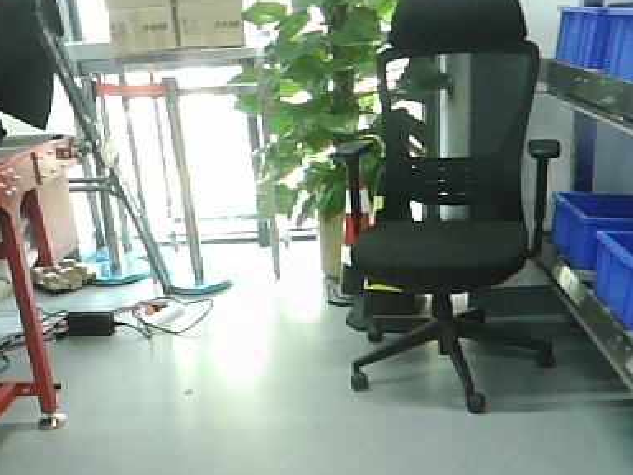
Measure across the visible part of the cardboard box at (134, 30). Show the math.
Actual span ≈ 24.8 cm
Edges: (110, 33), (176, 26)
Apparent span = sqrt((176 - 110)^2 + (33 - 26)^2) = 66 px
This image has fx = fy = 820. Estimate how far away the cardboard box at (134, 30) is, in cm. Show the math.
Distance = focal length * actual span / apparent span = 820 * 24.8 / 66 = 308.1 cm
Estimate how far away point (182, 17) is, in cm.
310.8
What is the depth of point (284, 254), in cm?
382.8
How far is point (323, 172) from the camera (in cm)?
319.9
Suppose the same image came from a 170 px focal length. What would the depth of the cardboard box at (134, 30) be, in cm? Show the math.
Distance = focal length * actual span / apparent span = 170 * 24.8 / 66 = 63.9 cm
